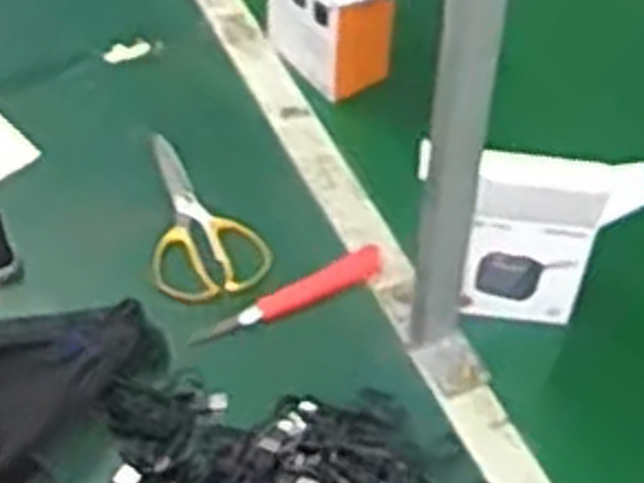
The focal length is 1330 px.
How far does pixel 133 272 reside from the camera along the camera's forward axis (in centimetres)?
105.2

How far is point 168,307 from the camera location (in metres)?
1.03

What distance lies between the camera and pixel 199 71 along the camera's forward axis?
1217mm

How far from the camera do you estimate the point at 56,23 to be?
4.099 ft

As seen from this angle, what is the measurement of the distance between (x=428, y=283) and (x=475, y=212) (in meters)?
0.07

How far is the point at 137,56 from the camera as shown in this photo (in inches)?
48.08

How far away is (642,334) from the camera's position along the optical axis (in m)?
1.28

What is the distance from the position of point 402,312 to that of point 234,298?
0.430 ft

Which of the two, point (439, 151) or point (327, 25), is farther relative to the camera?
point (327, 25)

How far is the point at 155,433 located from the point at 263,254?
0.19 meters

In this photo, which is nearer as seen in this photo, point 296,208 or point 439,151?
point 439,151

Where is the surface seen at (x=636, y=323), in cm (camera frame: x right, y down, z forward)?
(30.3, 7.9, 128.4)

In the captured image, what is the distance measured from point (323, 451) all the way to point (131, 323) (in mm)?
178

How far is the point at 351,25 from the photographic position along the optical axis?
1.14 m

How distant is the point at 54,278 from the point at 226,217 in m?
0.15

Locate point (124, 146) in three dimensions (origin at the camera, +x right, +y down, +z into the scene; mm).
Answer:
(-172, -82, 1157)

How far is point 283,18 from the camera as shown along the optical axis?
1184 mm

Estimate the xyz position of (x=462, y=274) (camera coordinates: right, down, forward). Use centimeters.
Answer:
(10.4, 2.5, 98.6)

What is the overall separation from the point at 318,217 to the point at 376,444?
0.760 feet

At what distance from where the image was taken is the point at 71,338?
0.97 metres
